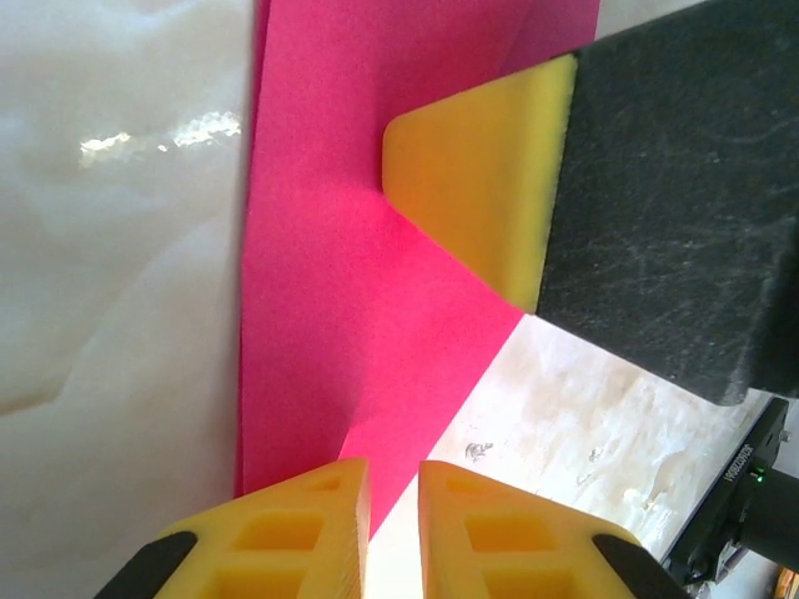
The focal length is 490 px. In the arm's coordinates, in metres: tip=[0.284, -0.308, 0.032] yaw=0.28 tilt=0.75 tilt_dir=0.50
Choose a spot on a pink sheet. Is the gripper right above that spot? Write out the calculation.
Pink sheet: pixel (370, 336)
Spot straight below the gripper: (345, 447)
Error right in the picture ≈ 0.007 m
Error up in the picture ≈ 0.024 m
Picture right, in the arm's axes = (cos(yaw), sin(yaw)) = (cos(0.28), sin(0.28)) = (0.961, 0.276)
Picture up, in the arm's axes = (-sin(yaw), cos(yaw)) = (-0.276, 0.961)
Move = error right × picture right + error up × picture up = 0.007 × (0.961, 0.276) + 0.024 × (-0.276, 0.961) = (0.000, 0.025) m
Target = tip + move = (0.284, -0.308) + (0.000, 0.025) = (0.284, -0.283) m
Length of the move = √(0.000² + 0.025²) = 0.025 m
Lined up (within 0.02 m)? 0.025 ≥ 0.02, so no
